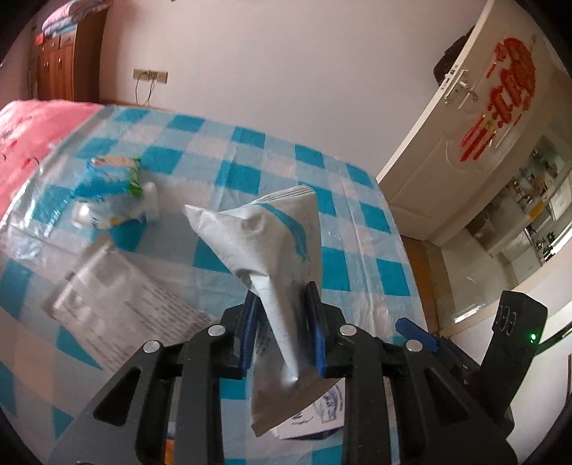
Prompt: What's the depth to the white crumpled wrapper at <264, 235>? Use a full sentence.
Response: The camera is separated from the white crumpled wrapper at <264, 235> by 91 mm.

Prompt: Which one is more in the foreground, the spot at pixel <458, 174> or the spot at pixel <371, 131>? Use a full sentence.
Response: In the comparison between the spot at pixel <458, 174> and the spot at pixel <371, 131>, the closer to the camera is the spot at pixel <458, 174>.

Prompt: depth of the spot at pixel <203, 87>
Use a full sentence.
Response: The photo places the spot at pixel <203, 87> at a depth of 1142 mm.

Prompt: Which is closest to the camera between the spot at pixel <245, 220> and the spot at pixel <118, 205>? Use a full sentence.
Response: The spot at pixel <245, 220> and the spot at pixel <118, 205> differ in depth, and the closer of them is the spot at pixel <245, 220>.

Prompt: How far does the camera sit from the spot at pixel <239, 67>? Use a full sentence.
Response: Along the camera's viewing axis, the spot at pixel <239, 67> is 1030 mm out.

